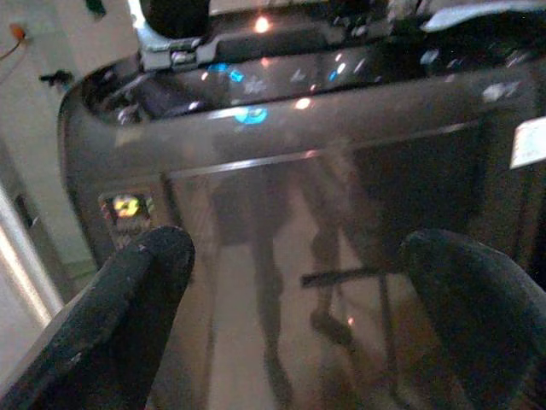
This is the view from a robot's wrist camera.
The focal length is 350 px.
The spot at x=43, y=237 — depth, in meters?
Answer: About 0.350 m.
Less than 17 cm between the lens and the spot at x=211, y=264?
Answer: No.
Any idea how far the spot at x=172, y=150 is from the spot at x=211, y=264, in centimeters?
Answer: About 11.9 cm.
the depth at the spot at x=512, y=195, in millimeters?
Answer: About 373 mm.
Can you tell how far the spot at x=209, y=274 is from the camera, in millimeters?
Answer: About 353 mm.
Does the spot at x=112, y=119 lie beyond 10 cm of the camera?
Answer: Yes.
